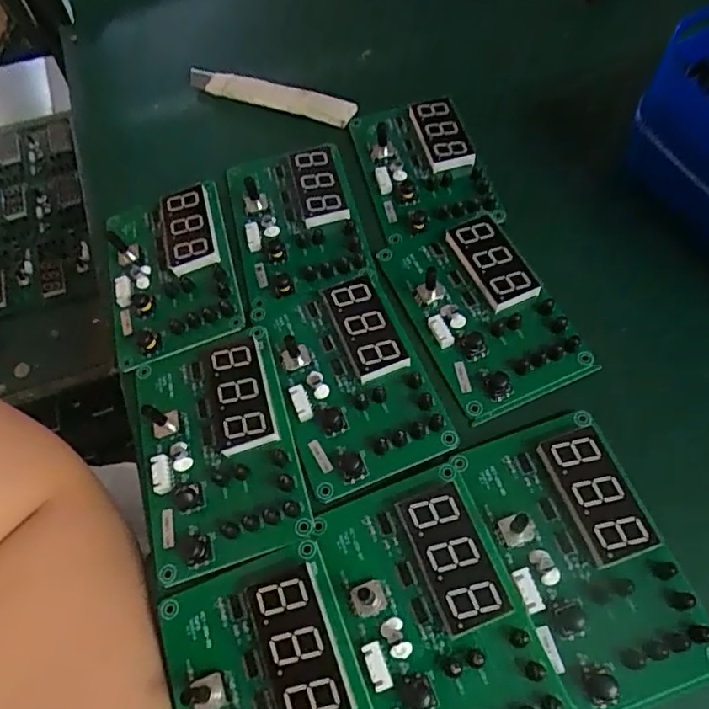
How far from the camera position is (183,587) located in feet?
0.834

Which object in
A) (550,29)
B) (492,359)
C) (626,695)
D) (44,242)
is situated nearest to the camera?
(626,695)

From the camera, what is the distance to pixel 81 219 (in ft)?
2.831

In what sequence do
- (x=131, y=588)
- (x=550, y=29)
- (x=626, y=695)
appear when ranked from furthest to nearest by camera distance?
(x=550, y=29) > (x=131, y=588) > (x=626, y=695)

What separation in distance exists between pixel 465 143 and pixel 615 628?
0.959 feet

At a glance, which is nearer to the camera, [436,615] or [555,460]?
[436,615]

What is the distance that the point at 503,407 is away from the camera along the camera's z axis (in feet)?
0.948

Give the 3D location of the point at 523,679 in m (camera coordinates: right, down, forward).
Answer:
(0.069, 0.132, 0.224)

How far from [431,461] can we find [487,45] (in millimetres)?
412

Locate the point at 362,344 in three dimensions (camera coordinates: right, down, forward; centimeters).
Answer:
(0.4, -0.5, 29.9)

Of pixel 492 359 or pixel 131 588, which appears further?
pixel 492 359

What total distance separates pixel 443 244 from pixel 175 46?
31.8cm

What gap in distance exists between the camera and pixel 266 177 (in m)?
0.382

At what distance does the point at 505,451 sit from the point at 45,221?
0.839 meters

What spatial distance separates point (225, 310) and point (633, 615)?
25.1 cm

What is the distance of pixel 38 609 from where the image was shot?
0.809 feet

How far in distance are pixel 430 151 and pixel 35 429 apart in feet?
0.933

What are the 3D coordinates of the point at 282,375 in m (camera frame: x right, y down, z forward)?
(-0.038, 0.012, 0.302)

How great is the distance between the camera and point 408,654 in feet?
0.759

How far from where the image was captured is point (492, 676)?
0.226 metres

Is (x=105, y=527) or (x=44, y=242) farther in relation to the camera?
(x=44, y=242)

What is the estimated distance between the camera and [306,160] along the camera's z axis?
1.230 feet

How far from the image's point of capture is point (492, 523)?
257 millimetres
